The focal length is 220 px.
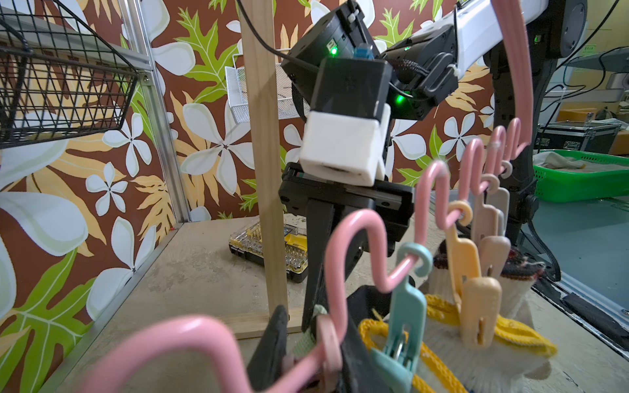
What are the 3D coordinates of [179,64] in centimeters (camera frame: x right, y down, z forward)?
(-33.8, -30.6, 55.7)

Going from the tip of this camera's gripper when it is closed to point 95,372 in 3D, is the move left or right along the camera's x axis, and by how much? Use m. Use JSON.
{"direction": "left", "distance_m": 0.038}

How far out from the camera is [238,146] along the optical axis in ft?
2.12

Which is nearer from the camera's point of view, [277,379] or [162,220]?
[277,379]

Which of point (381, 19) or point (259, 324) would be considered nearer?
point (259, 324)

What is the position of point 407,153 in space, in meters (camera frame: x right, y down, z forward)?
(0.311, -0.122, 0.720)

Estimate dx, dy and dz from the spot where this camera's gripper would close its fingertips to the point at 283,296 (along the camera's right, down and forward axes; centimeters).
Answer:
(-3.8, 7.7, 19.4)

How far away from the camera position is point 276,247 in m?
0.26

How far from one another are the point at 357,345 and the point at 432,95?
0.691ft

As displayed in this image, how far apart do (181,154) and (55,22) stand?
33.3cm

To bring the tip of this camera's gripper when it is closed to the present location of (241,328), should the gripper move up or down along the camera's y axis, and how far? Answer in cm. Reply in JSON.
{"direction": "down", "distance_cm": 13.6}

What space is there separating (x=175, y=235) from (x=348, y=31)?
1.928 ft

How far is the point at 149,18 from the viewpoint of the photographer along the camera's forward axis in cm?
51.9

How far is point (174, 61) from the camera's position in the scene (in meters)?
0.55

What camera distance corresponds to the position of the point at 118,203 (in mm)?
438

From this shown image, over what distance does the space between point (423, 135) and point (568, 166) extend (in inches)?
17.54

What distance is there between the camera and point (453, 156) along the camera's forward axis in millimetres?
744

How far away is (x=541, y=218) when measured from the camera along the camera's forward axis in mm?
590

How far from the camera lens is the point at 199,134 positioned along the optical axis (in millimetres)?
621

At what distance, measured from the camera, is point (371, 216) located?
0.243 feet

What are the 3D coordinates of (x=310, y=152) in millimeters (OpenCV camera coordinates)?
(-1, -16, 90)

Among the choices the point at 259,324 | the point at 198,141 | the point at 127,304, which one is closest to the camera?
the point at 259,324

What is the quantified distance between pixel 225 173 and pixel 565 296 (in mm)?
781

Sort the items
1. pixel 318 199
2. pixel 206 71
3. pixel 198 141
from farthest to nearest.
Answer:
pixel 198 141
pixel 206 71
pixel 318 199

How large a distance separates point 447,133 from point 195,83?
2.493 ft

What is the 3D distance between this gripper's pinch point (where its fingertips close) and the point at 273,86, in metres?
0.17

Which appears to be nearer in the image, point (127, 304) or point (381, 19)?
point (127, 304)
